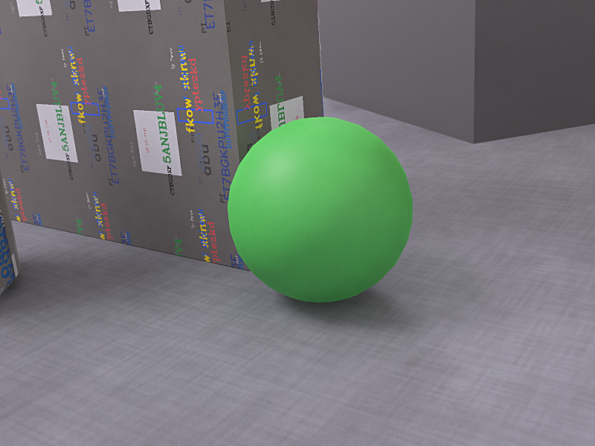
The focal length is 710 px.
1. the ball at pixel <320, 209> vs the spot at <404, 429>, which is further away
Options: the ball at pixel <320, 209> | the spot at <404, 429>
the ball at pixel <320, 209>
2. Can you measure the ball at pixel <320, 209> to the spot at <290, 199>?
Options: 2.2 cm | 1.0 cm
1.0 cm
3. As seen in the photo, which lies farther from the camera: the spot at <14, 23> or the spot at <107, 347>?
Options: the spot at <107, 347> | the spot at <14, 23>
the spot at <14, 23>
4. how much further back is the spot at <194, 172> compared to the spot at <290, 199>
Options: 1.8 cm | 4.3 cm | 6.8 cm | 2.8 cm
6.8 cm
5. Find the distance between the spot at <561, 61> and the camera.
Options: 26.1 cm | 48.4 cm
48.4 cm
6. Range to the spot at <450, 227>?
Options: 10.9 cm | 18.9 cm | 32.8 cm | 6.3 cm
32.8 cm
